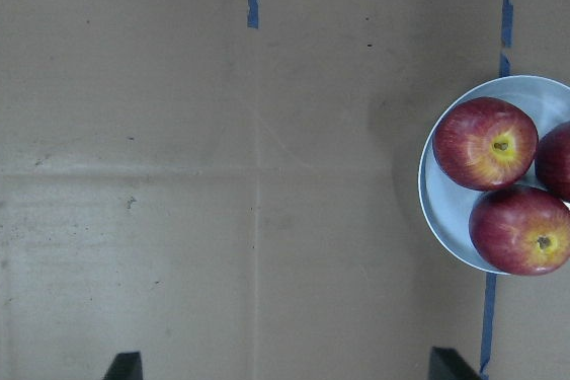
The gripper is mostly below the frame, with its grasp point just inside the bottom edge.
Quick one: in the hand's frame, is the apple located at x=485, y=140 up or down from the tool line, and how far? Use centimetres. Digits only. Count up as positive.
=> 7.7
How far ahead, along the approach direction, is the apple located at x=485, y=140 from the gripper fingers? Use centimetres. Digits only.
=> 22.6
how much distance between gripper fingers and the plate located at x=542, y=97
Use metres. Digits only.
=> 0.404
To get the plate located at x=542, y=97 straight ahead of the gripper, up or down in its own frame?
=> up
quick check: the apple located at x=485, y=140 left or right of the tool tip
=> right
